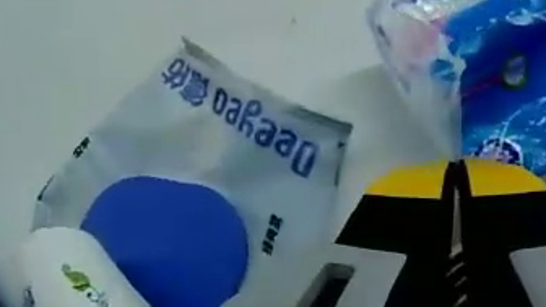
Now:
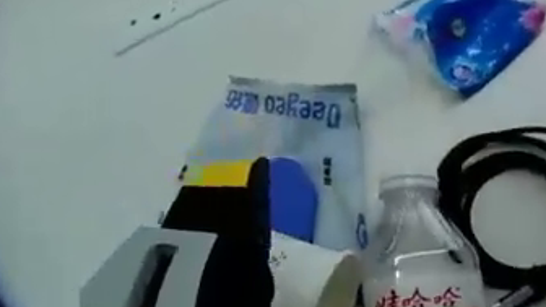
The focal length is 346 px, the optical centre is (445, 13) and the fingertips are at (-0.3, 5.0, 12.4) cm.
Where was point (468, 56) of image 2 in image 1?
[519, 126]
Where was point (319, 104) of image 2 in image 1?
[288, 134]
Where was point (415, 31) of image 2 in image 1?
[438, 62]
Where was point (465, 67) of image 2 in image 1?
[507, 146]
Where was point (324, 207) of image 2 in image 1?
[249, 282]
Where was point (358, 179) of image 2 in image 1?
[311, 262]
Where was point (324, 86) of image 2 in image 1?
[308, 112]
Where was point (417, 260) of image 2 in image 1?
out of view
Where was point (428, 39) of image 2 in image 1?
[458, 85]
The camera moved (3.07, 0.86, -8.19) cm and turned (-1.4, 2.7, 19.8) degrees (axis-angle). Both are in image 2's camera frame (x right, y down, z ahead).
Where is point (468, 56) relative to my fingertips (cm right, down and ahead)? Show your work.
Same point in image 1: (519, 126)
Lens distortion: small
With the camera's turn undone = (519, 126) rotated by (1.4, -2.7, -19.8) degrees = (534, 87)
Parallax in x = 534 - 468 = 66 px
Pixels from centre = 534 - 445 = 89 px
Depth = (focal length · move right - pixels from centre · move ahead) / parallax = (346 · 3.07 - 89 · (-8.19)) / 66 = (1062.22 - (-728.91)) / 66 = 1791.13 / 66 = 27.1 cm
Right of the camera = (x - centre x) · depth / focal length = (468 - 445) · 27.1 / 346 = 1.8 cm
Down from the camera = (y - centre y) · depth / focal length = (56 - 13) · 27.1 / 346 = 3.4 cm
From the fingertips = (right, down, depth) - fingertips = (1.8, 3.4, 27.1) - (-0.3, 5.0, 12.4) = (2.1, -1.6, 14.7) cm
Would closing now pinch that exact spot? no
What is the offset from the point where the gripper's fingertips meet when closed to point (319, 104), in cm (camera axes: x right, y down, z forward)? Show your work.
Same point in image 1: (288, 134)
Lens distortion: too large to triangulate
Depth by eye ≈ 20.7 cm
Right of the camera ≈ -8.2 cm
Down from the camera ≈ 5.9 cm
From the fingertips = (right, down, depth) - fingertips = (-8.2, 5.9, 20.7) - (-0.3, 5.0, 12.4) = (-7.9, 0.9, 8.3) cm
Would closing now pinch that exact spot? no
